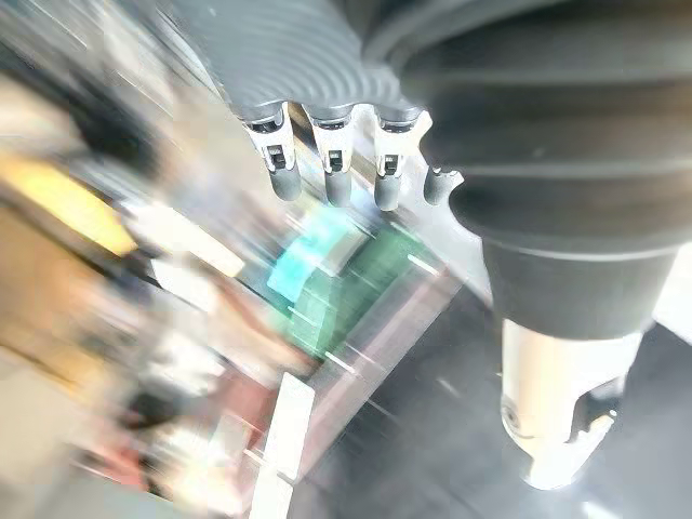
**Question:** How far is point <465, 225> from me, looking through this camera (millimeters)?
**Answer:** Looks like 89 millimeters.

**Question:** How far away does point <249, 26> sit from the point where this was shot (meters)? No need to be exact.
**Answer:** That's 0.07 meters.

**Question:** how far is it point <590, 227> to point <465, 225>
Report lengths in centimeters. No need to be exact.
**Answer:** Approximately 3 centimeters.

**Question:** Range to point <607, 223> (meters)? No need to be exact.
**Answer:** The camera is 0.07 meters from point <607, 223>.

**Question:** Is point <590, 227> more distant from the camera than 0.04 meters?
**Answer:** Yep

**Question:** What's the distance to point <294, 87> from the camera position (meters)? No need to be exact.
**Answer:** Approximately 0.09 meters.

